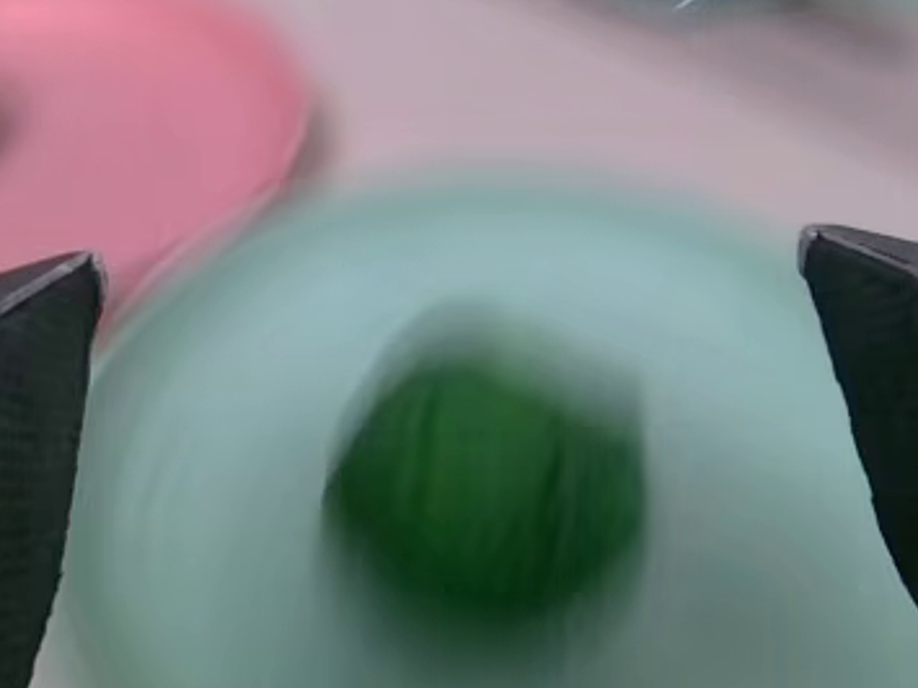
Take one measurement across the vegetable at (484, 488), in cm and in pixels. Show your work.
Real span ~ 5.6 cm
Edge pixels: (349, 437), (635, 545)
Apparent span = sqrt((635 - 349)**2 + (545 - 437)**2) = 306 px
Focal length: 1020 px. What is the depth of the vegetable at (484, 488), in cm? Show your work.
Distance from the camera = focal length * real span / apparent span = 1020 * 5.6 / 306 = 18.7 cm
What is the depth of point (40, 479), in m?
0.084
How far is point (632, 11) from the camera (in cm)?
41.5
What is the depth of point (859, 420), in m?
0.091
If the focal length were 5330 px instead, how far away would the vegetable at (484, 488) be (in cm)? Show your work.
Distance from the camera = focal length * real span / apparent span = 5330 * 5.6 / 306 = 97.5 cm
